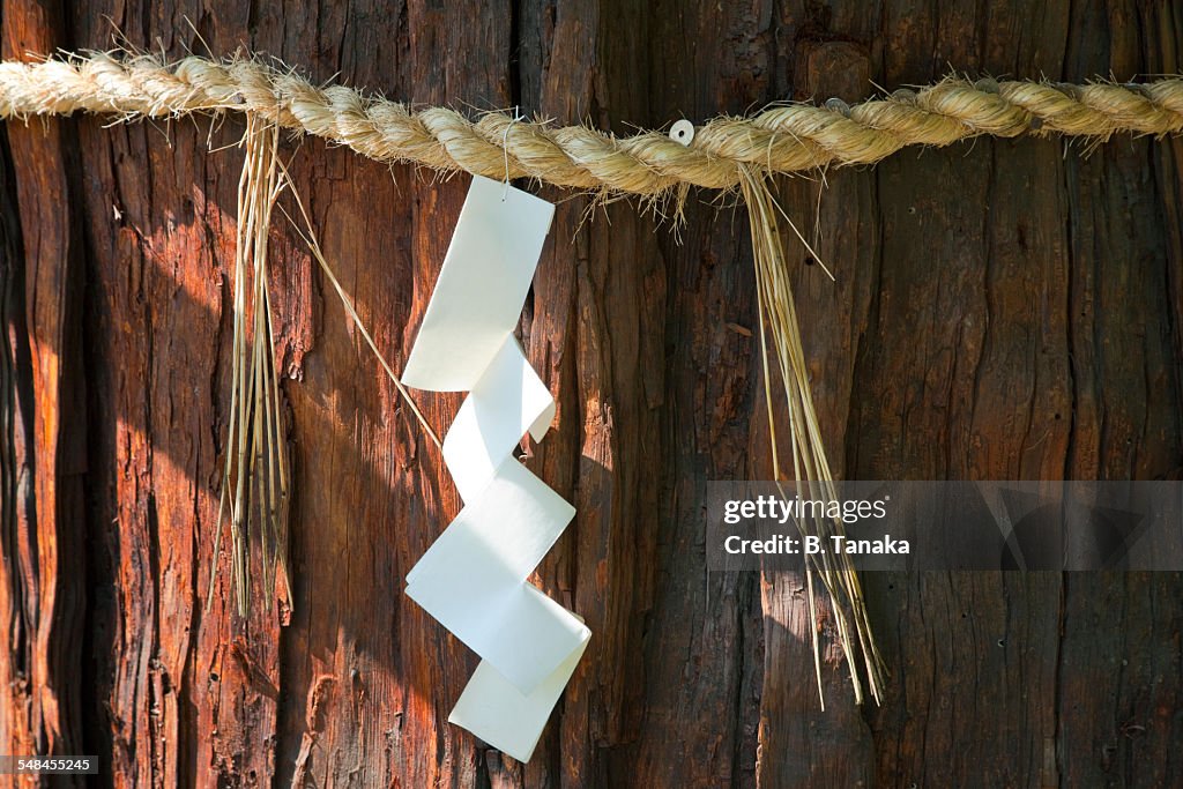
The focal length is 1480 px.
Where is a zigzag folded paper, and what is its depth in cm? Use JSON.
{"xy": [492, 475], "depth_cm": 96.4}
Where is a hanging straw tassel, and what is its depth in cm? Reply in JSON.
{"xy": [805, 440], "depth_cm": 93.8}
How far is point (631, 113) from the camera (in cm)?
96.3
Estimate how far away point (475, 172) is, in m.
0.950
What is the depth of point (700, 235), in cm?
97.9
